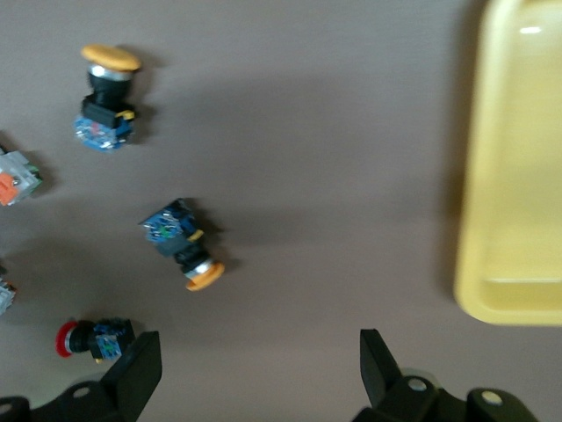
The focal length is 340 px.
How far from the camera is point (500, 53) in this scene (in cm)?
21.2

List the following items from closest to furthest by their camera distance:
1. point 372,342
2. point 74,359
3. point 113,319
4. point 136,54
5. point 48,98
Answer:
point 372,342, point 136,54, point 48,98, point 113,319, point 74,359

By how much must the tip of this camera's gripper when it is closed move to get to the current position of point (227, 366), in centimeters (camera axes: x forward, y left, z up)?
(23.0, 5.3, -11.9)

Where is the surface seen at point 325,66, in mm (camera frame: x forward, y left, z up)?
(251, -31, 108)

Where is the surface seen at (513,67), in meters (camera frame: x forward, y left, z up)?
(0.233, -0.160, 0.101)

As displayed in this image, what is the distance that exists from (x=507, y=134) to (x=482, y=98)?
0.052 metres

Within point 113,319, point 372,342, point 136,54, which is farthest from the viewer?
point 113,319

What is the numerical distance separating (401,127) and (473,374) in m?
0.268

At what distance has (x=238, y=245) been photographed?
0.326 metres

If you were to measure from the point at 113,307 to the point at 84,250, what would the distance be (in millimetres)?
75

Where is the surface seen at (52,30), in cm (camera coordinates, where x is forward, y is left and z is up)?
(26.9, 18.4, 14.5)

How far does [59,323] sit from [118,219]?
7.14 inches

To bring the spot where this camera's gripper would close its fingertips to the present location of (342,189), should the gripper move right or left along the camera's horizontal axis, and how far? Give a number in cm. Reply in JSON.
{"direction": "right", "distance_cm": 6.1}

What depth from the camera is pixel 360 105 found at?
258mm

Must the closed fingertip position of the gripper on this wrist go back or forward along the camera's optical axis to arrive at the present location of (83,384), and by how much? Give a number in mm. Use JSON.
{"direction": "back", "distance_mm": 58}

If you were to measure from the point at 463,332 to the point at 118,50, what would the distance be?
1.290ft

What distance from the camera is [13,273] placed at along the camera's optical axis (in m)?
0.385

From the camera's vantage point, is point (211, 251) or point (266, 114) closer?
point (266, 114)

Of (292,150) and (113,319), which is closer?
(292,150)

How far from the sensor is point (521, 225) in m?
0.278

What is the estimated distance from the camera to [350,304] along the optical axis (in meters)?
0.334

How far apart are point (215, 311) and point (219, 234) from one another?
9.5 cm

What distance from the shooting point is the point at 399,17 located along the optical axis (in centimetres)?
23.1

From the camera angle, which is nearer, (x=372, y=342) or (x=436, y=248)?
(x=372, y=342)

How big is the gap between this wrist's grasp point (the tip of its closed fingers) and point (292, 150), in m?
0.162

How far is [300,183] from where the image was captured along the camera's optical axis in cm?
29.1

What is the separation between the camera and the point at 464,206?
27.6 cm
